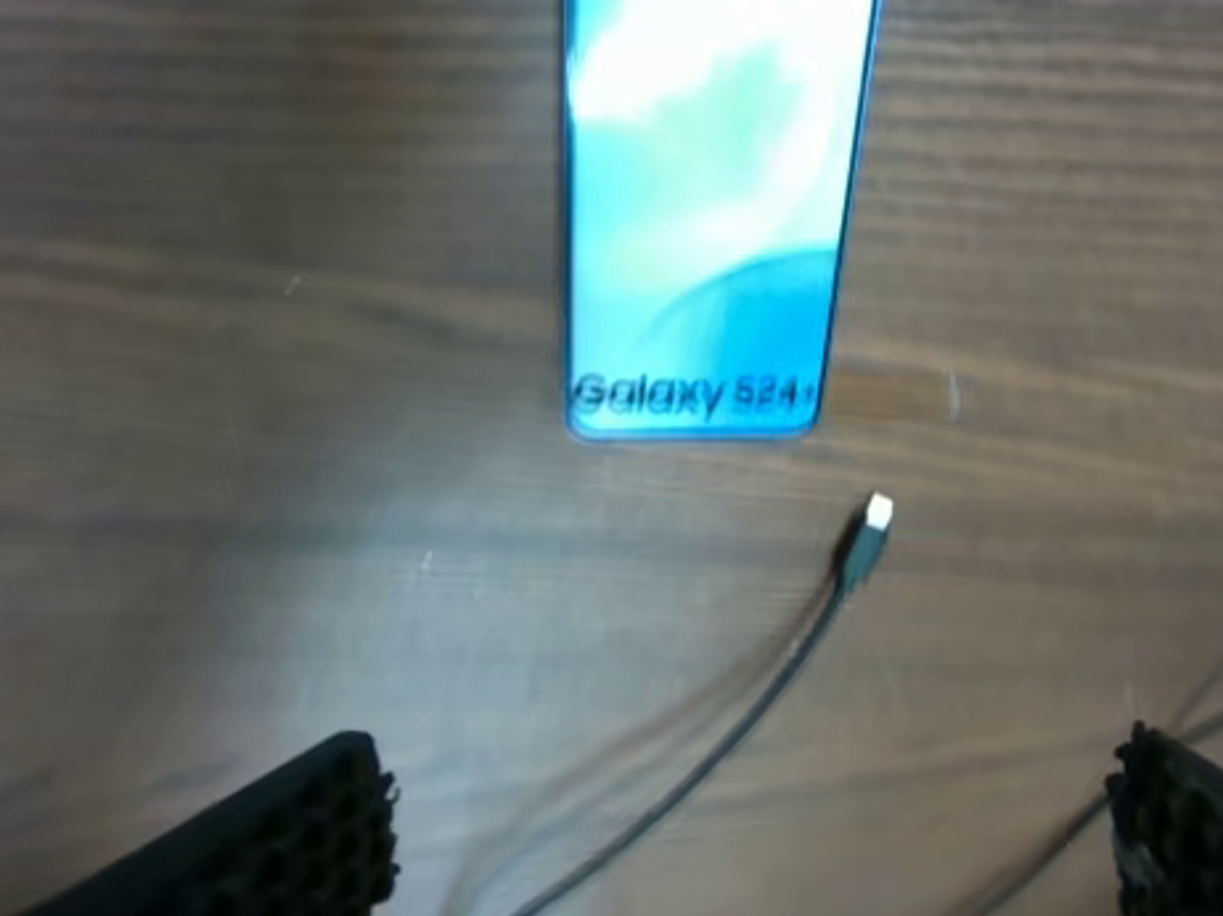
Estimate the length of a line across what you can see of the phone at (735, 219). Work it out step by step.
Physical size ≈ 7.4 cm
Endpoints: (567, 219), (848, 219)
Size in pixels = 848 − 567 = 281 px
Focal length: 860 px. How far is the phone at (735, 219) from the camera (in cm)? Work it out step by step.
Distance = focal length × physical size / size in pixels = 860 × 7.4 / 281 = 22.6 cm
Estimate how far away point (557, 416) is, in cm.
24.9
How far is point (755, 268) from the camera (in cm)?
23.2
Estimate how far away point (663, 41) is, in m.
0.202
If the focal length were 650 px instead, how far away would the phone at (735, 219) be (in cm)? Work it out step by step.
Distance = focal length × physical size / size in pixels = 650 × 7.4 / 281 = 17.1 cm
